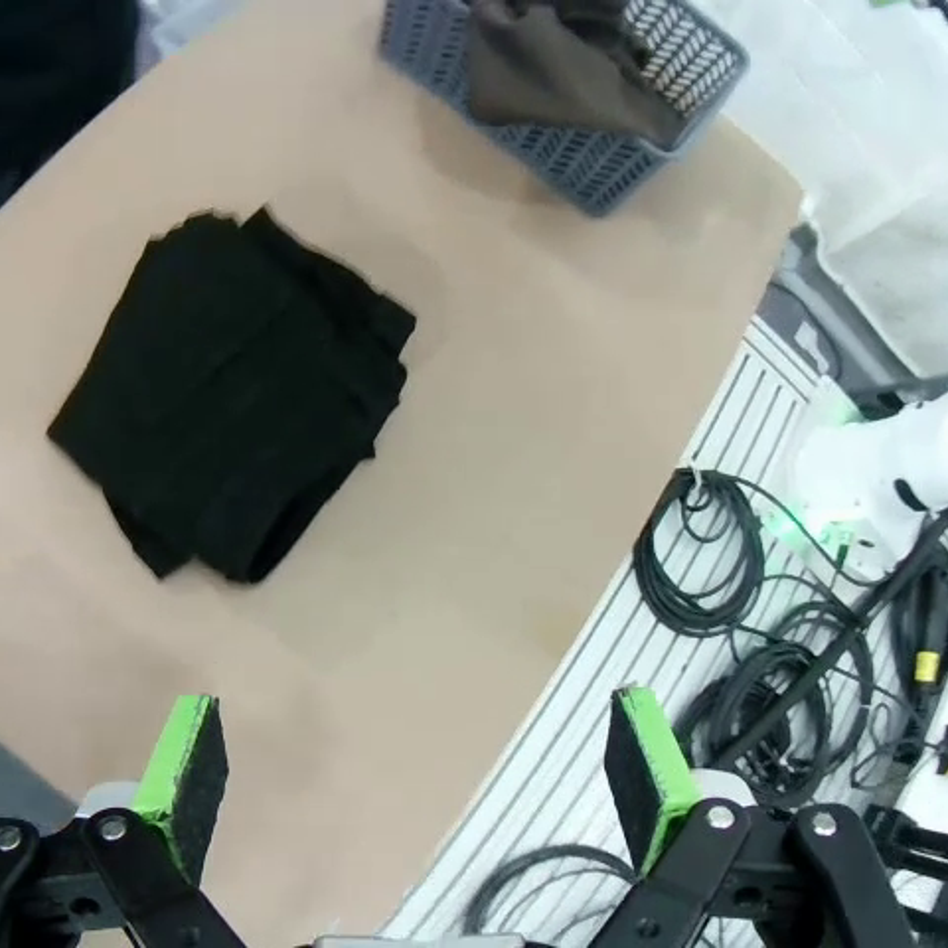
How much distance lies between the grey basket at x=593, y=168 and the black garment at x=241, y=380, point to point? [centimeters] About 35.7 cm apart.
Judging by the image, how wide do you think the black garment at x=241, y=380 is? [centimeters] 20.1 cm, roughly.
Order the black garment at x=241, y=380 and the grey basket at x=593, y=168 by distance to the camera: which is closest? The black garment, it seems.
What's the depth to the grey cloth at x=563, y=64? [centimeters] Roughly 44.9 cm.
